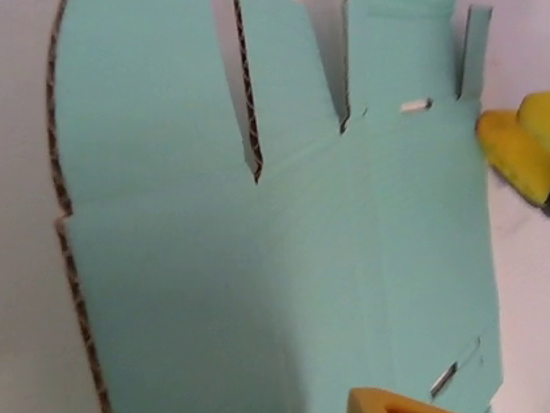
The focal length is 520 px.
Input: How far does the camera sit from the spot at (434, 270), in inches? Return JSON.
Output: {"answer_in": 10.2}
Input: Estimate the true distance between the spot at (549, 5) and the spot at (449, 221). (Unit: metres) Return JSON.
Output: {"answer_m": 0.270}
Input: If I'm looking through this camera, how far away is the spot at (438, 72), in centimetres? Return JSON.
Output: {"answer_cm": 26.4}
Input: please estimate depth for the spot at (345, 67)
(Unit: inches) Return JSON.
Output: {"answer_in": 7.9}
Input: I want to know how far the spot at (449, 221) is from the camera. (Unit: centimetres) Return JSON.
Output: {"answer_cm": 27.1}
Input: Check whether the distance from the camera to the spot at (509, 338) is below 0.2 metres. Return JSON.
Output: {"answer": false}
